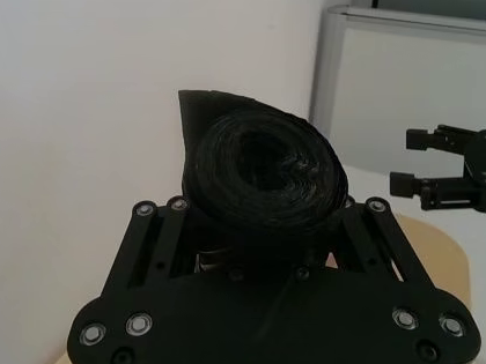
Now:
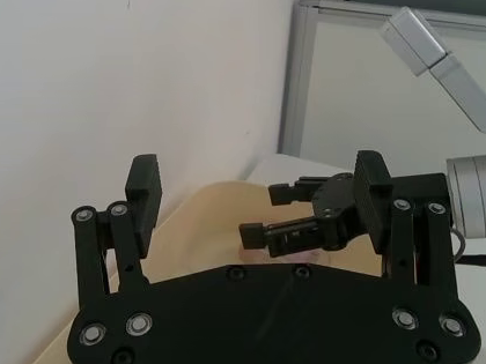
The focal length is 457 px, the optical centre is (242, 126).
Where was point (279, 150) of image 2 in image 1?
hidden
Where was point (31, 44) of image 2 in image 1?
[93, 47]
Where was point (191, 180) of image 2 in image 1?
hidden
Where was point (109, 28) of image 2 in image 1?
[157, 33]
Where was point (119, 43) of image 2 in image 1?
[165, 47]
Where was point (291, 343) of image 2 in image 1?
on the gripper
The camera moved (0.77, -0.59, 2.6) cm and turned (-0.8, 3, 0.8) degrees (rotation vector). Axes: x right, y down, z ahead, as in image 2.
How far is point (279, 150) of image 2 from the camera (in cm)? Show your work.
In image 1: hidden, so can't triangulate
Depth by eye: about 86.6 cm
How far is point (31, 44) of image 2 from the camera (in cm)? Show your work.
In image 1: (93, 47)
Lens distortion: small
With the camera's turn undone = (93, 47) rotated by (0.8, -3, -0.8) degrees = (64, 41)
Disparity in x = 64 - 31 = 33 px
Pixels from centre = 64 - 242 = -178 px
Depth = (focal length * move right - pixels from centre * move ahead) / disparity = (457 * 0.77 - (-178) * 2.6) / 33 = (351.89 - (-462.8)) / 33 = 814.69 / 33 = 24.7 cm
